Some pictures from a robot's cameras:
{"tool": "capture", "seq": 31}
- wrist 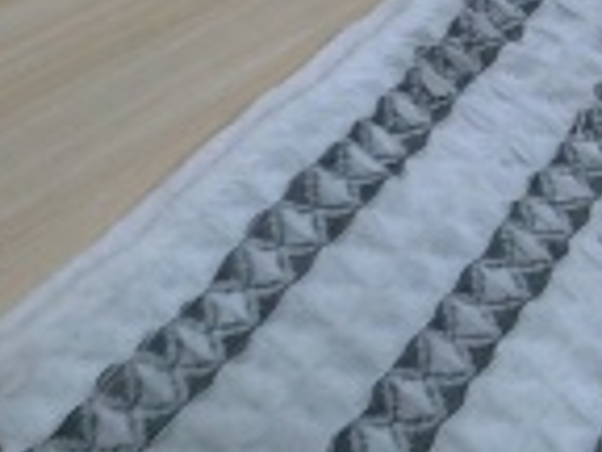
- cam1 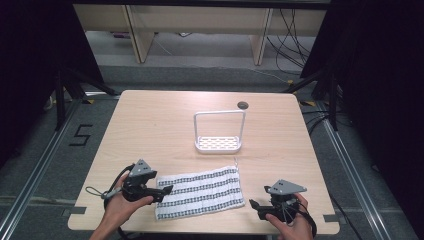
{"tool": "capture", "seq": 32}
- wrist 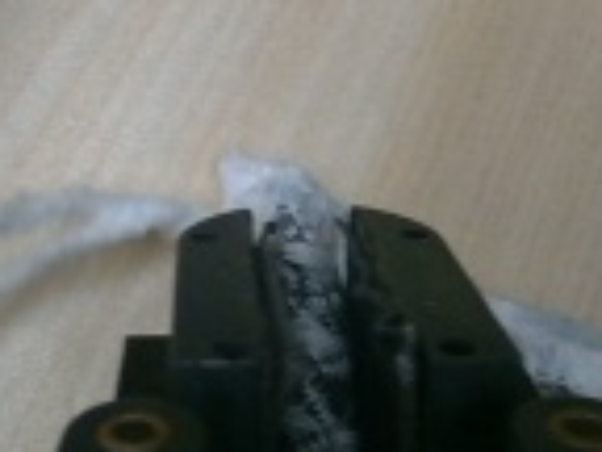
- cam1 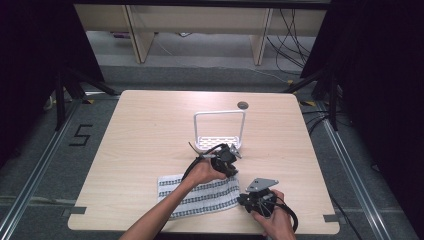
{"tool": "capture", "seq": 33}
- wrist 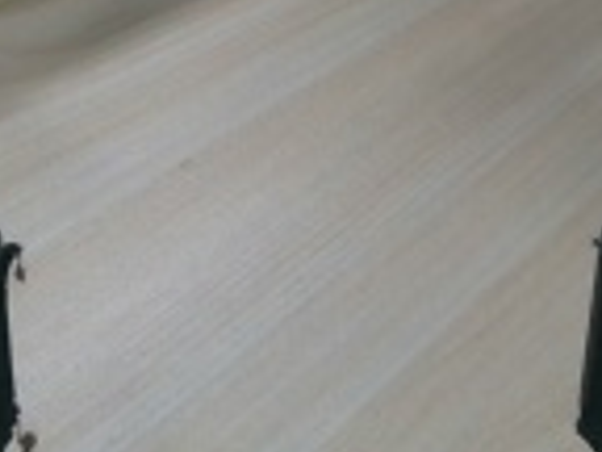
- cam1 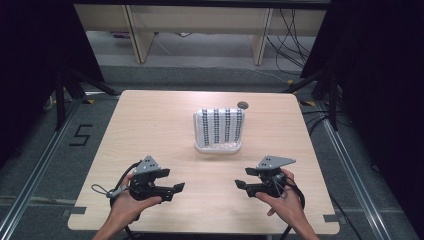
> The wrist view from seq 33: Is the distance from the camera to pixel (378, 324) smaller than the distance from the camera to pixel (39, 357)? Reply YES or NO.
NO
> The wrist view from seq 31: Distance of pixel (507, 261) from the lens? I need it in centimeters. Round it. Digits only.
18
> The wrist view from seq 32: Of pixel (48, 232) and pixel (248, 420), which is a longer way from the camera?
pixel (48, 232)
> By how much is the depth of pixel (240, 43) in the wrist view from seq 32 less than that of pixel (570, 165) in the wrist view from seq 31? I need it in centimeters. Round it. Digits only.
8
